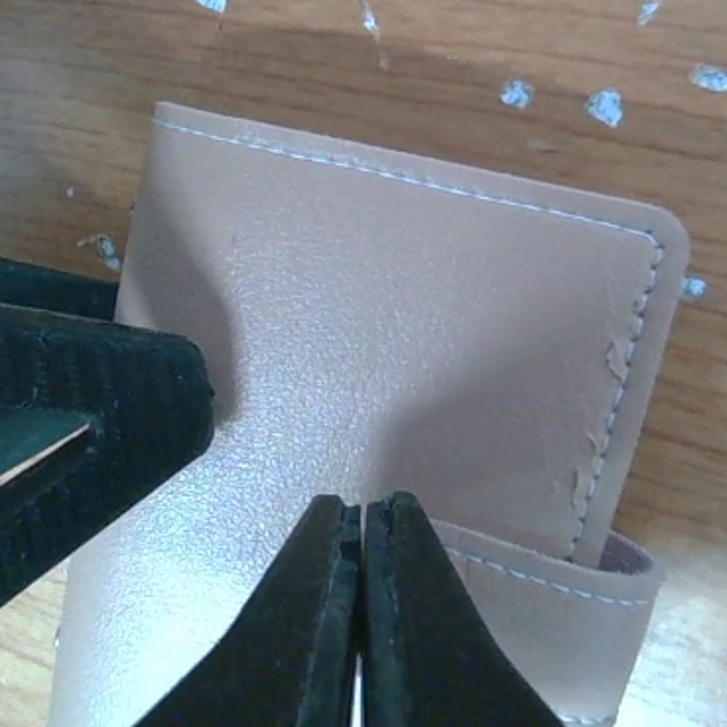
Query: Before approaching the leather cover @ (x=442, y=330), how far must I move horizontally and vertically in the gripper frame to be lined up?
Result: It's 0.009 m to the right and 0.021 m up in the gripper's frame.
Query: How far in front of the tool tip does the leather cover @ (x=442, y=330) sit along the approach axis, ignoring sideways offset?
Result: 0.012 m in the pointing direction.
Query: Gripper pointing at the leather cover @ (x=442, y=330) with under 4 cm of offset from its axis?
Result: Yes.
